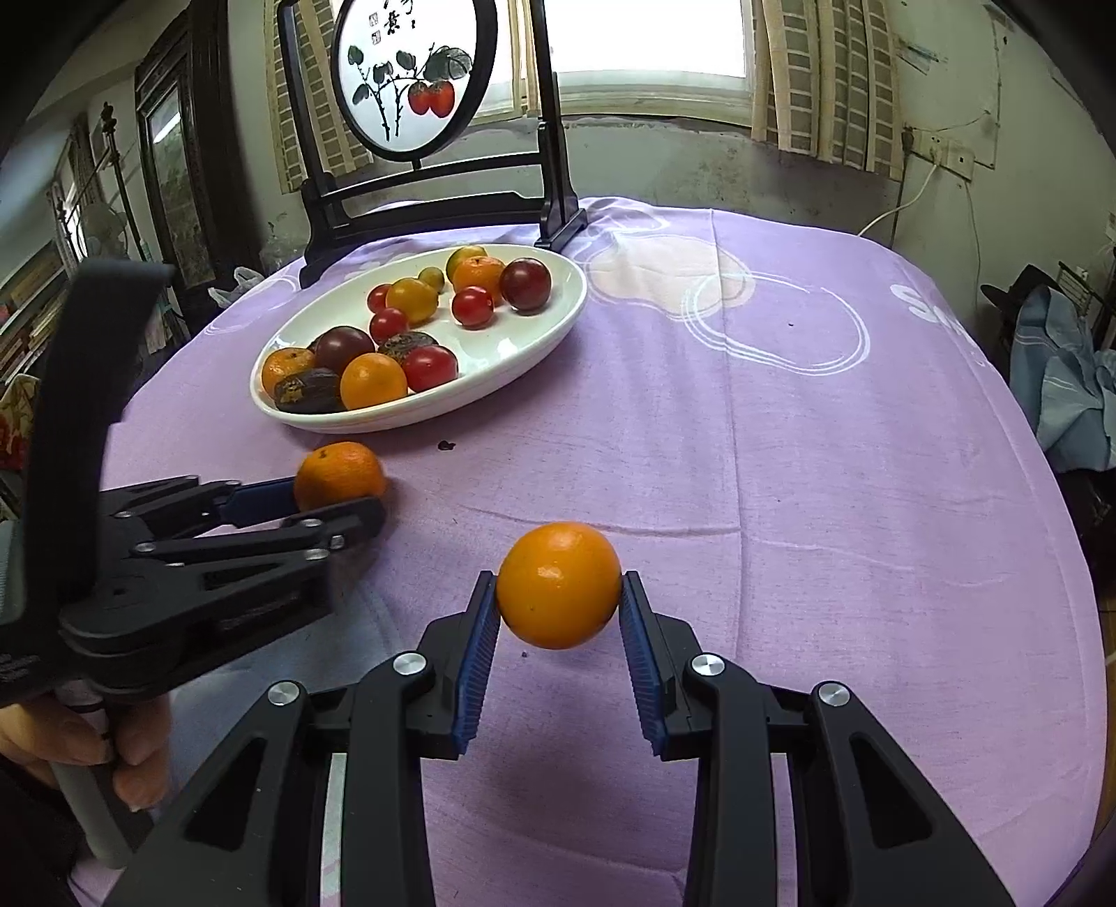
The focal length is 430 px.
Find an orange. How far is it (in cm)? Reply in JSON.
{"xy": [560, 585], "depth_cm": 10.4}
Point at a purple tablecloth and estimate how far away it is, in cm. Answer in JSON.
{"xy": [803, 447], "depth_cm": 19.7}
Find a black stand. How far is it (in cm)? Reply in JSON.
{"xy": [447, 203], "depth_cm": 42.1}
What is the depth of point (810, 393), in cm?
22.0
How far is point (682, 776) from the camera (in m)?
0.113
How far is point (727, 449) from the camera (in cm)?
20.3
